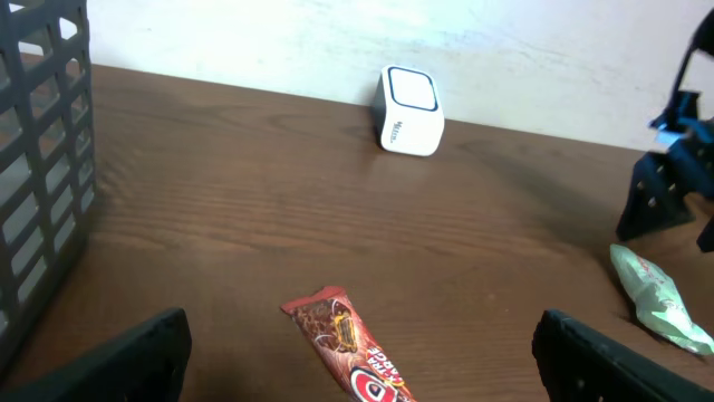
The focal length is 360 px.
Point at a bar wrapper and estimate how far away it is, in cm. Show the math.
Pixel: (360, 366)
Edges: (328, 369), (371, 336)
Apparent size = √((371 - 328)² + (369 - 336)²) = 54 px
Actual size ≈ 4.1 cm
Depth = focal length · actual size / apparent size = 360 · 4.1 / 54 = 27.3 cm
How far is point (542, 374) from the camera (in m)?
0.089
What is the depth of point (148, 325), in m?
0.081
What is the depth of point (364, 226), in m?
0.378
